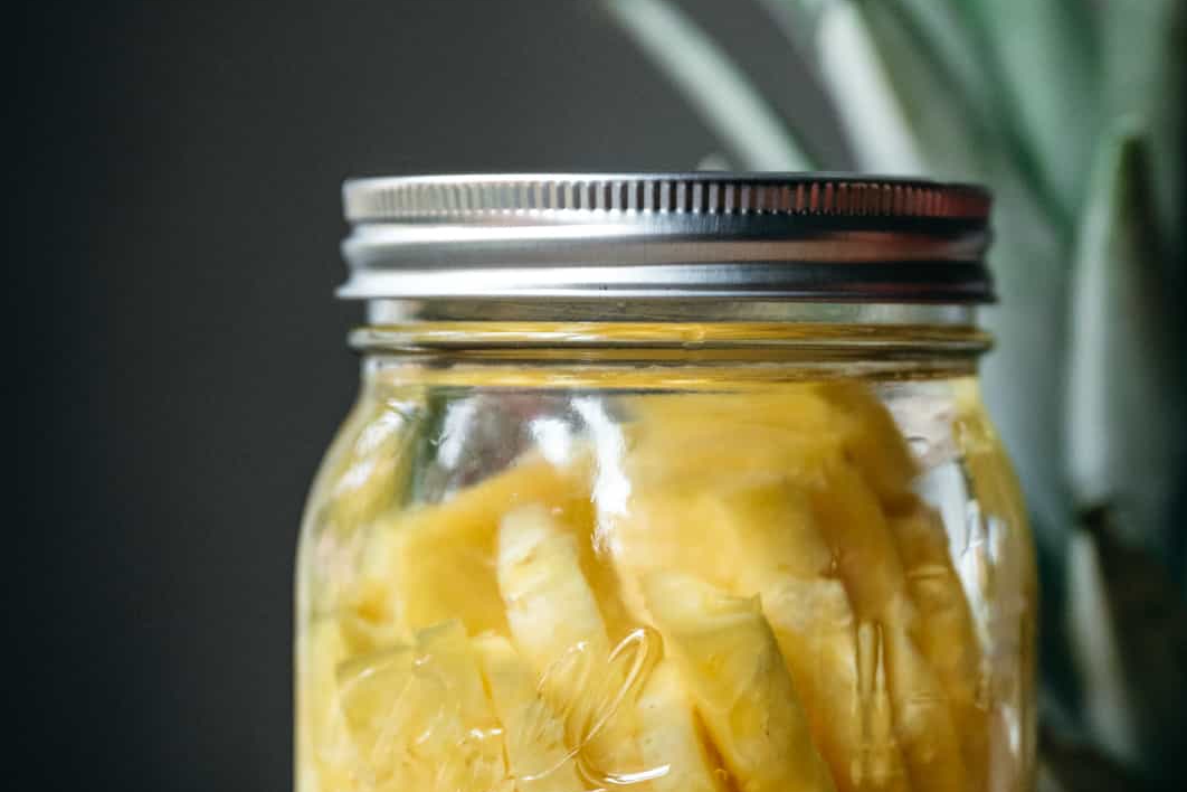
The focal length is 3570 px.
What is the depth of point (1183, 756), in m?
0.57
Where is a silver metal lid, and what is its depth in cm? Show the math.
Location: (666, 238)
Opposite edges: (347, 238), (987, 238)
Apparent size = 987 - 347 = 640 px
Physical size ≈ 8.6 cm
Distance from the camera = focal length · physical size / apparent size = 3570 · 8.6 / 640 = 48.0 cm
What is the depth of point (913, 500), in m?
0.49
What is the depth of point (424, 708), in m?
0.48
